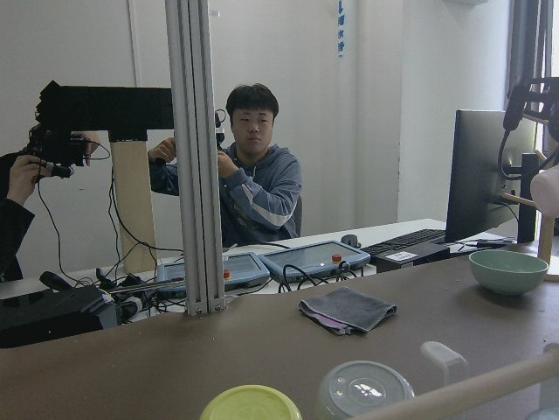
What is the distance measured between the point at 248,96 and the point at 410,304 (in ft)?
3.503

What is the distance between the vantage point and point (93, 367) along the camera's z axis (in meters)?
0.555

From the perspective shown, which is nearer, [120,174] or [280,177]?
[120,174]

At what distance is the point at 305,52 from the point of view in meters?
2.658

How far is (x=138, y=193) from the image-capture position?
47.03 inches

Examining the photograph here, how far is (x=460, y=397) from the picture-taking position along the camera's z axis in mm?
202

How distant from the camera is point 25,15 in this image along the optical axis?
6.682ft

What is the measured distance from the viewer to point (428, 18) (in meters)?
2.281

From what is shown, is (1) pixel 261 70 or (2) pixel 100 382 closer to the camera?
(2) pixel 100 382

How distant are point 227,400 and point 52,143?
1.117m

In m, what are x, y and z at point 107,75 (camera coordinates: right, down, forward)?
(-0.950, -0.754, 2.243)

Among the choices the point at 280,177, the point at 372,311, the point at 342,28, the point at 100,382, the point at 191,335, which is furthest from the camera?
the point at 342,28

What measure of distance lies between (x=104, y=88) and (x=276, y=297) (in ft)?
2.492

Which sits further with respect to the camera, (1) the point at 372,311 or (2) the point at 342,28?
(2) the point at 342,28

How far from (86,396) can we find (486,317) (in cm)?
60.4

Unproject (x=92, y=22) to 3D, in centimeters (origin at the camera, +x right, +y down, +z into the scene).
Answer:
(-100.1, -101.3, 216.0)

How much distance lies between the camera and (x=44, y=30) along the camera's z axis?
6.825 ft

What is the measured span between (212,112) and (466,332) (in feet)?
1.713

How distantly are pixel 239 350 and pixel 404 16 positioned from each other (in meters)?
2.177

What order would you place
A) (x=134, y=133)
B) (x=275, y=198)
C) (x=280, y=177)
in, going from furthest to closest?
(x=280, y=177) → (x=275, y=198) → (x=134, y=133)

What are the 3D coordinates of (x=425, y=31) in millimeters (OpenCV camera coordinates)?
(823, -1021, 2289)

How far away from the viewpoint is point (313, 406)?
18.32 inches

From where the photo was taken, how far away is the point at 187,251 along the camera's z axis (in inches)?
26.60
